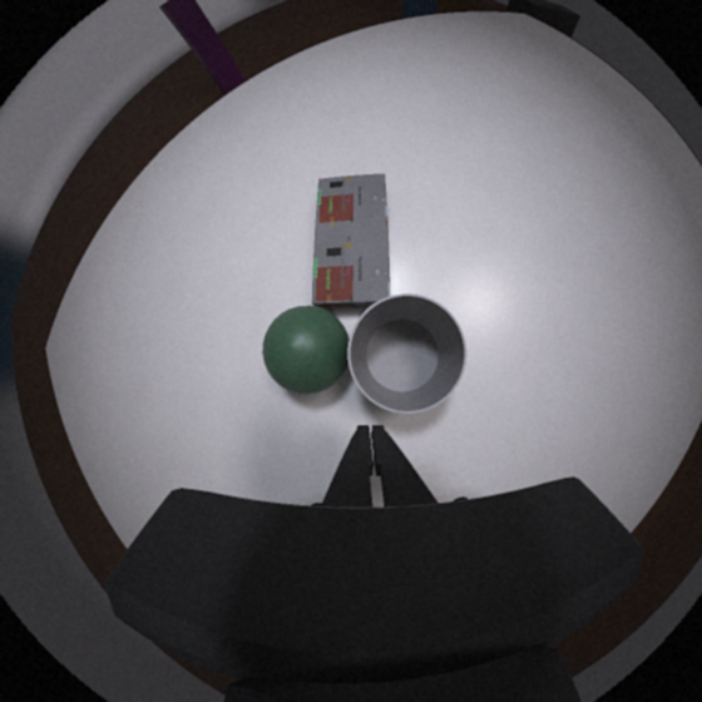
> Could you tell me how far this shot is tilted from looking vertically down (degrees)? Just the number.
9
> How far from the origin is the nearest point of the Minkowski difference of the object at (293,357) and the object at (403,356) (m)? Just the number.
0.005
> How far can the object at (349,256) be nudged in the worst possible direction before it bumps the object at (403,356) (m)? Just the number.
0.007
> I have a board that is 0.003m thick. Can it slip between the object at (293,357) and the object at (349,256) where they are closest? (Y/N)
Y
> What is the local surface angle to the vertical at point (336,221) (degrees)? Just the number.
90
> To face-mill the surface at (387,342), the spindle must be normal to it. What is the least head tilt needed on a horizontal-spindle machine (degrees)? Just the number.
90
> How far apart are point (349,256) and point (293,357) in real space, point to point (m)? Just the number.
0.096
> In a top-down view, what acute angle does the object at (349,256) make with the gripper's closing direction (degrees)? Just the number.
90
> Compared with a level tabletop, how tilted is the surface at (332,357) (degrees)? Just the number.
52
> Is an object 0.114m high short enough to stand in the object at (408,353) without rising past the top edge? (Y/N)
N
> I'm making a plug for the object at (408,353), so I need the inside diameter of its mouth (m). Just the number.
0.068
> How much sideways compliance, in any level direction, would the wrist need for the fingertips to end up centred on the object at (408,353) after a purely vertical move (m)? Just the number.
0.045
